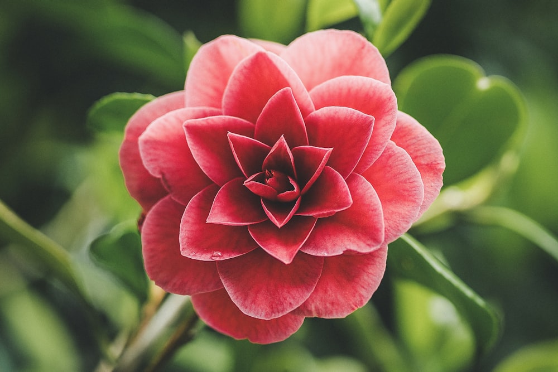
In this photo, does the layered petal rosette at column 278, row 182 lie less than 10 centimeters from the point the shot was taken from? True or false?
false
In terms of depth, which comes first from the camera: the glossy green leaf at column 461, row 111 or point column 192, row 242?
point column 192, row 242
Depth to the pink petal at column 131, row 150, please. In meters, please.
That's 0.201 meters.
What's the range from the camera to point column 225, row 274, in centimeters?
Maybe 18.5 centimeters.
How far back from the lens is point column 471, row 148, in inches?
Its depth is about 10.0 inches.
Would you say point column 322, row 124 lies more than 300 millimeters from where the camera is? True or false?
false
